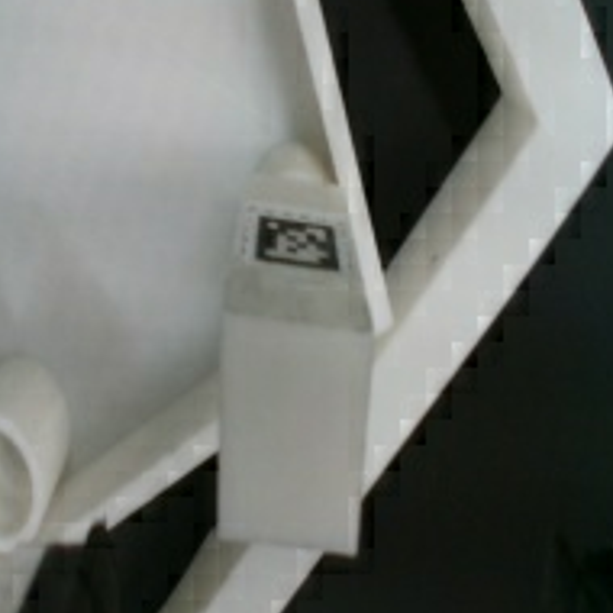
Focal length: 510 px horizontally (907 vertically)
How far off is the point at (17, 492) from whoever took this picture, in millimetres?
About 192 mm
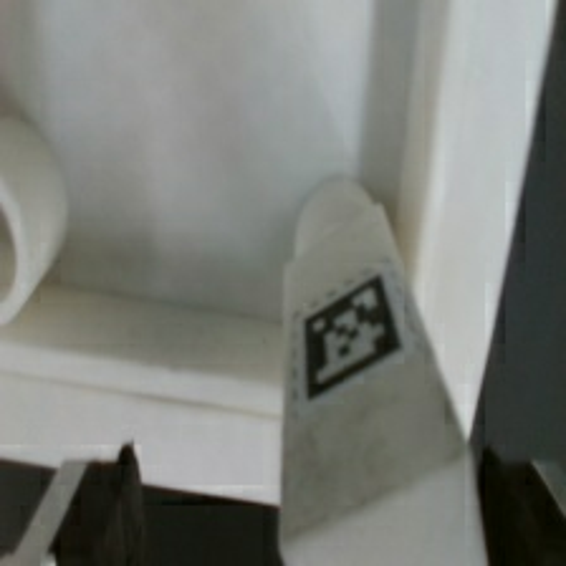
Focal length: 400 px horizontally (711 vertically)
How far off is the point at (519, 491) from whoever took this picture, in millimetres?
About 74 mm
